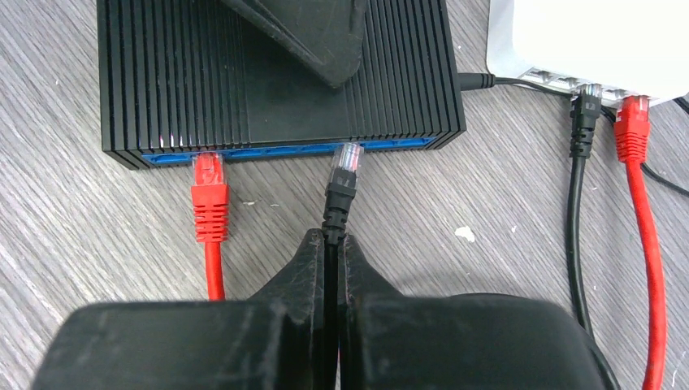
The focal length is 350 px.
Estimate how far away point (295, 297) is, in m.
0.08
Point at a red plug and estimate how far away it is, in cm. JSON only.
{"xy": [209, 188], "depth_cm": 13.6}
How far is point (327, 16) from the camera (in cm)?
11.1
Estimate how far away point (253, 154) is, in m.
0.14
